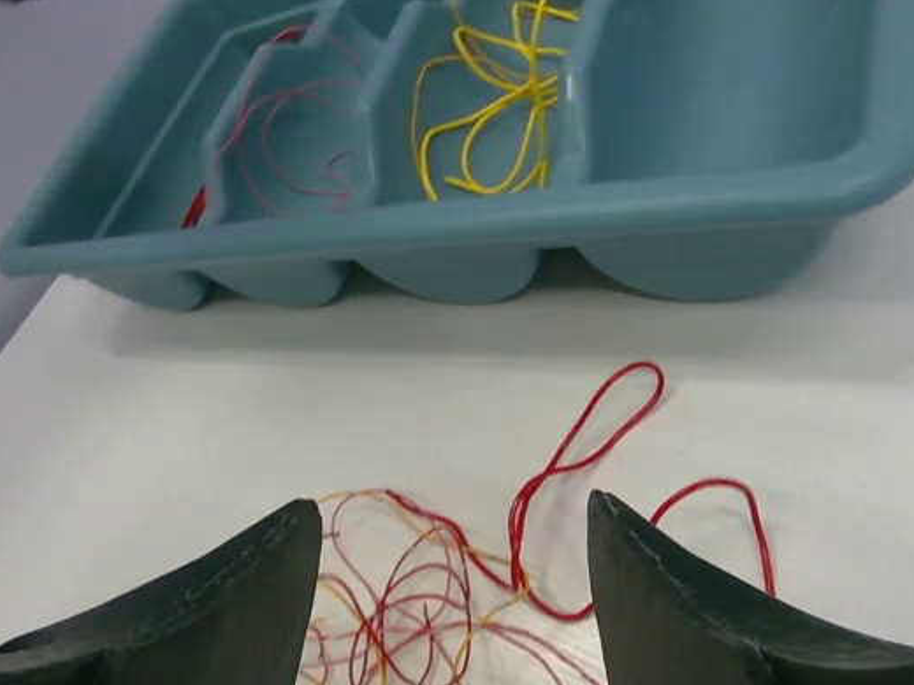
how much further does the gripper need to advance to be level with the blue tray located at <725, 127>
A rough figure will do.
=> Roughly 10 in.
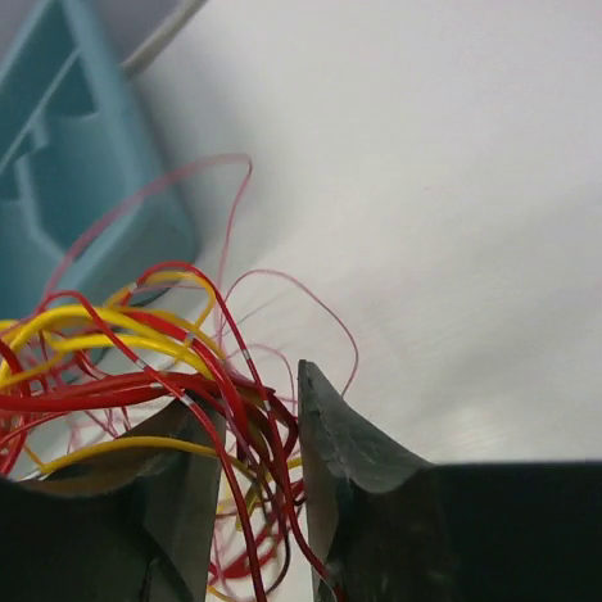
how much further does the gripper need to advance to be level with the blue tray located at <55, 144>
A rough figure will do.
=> Roughly 13 in.
